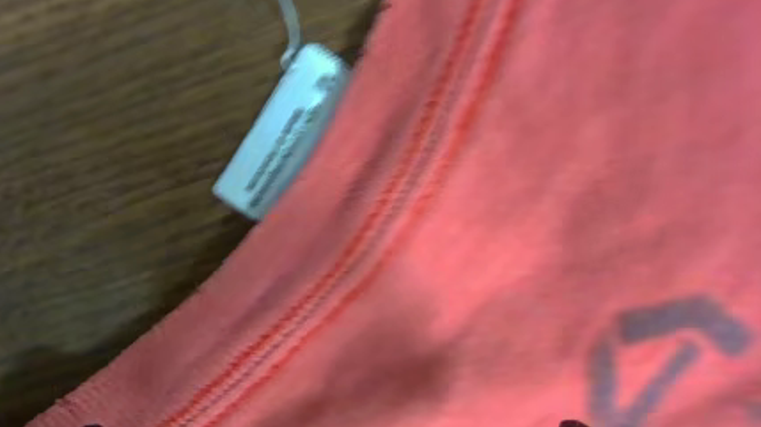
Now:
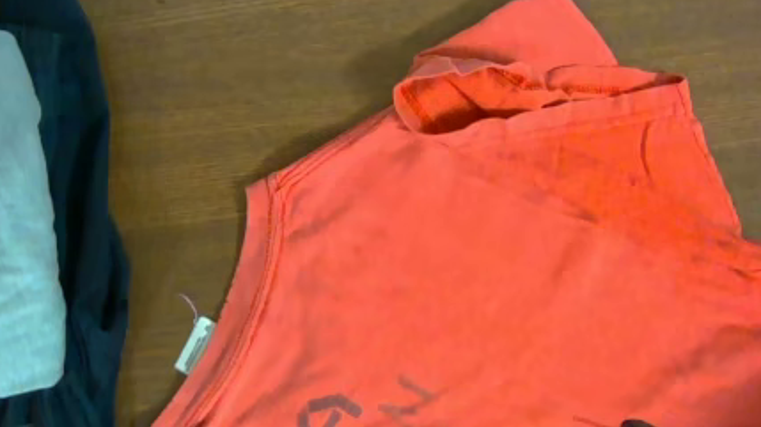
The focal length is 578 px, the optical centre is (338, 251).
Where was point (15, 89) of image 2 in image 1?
out of view
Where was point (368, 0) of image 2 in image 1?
out of view
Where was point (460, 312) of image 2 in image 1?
[441, 312]
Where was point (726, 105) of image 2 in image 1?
out of view
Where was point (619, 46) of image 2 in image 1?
out of view
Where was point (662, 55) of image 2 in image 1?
out of view
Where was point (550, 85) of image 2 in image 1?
out of view
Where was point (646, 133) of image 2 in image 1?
out of view
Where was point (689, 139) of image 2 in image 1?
out of view
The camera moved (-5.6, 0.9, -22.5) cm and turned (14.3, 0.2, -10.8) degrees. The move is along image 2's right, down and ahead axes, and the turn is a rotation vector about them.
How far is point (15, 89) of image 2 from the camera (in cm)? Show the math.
Match in image 1: out of view, so can't triangulate
Depth by eye ≈ 25.7 cm
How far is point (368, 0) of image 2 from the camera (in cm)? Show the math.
Match in image 1: out of view, so can't triangulate
Depth by eye ≈ 35.1 cm
